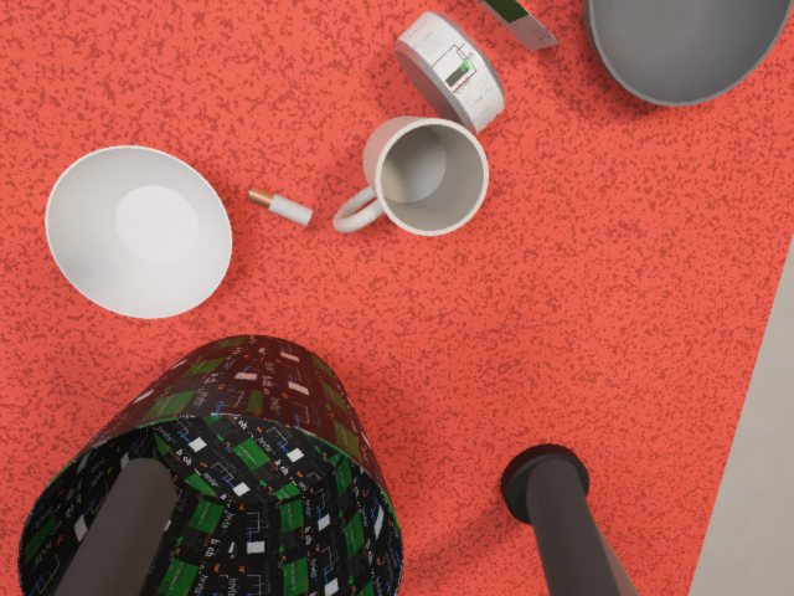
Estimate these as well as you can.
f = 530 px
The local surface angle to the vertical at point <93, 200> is 40 degrees.
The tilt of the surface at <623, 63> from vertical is 47 degrees.
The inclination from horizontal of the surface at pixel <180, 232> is 0 degrees.
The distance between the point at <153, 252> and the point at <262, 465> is 22.2 cm.
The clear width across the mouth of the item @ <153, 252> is 12.2 cm.
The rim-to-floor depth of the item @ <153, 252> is 4.0 cm.
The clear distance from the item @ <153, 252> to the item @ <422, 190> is 7.5 cm.
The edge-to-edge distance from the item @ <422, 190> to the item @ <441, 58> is 0.7 cm.
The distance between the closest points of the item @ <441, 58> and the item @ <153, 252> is 15.9 cm.
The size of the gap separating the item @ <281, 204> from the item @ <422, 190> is 3.1 cm.
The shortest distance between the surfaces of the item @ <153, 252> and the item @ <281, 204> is 2.8 cm.
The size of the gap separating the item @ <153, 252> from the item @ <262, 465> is 3.6 cm.
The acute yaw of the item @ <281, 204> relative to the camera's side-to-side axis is 26 degrees.
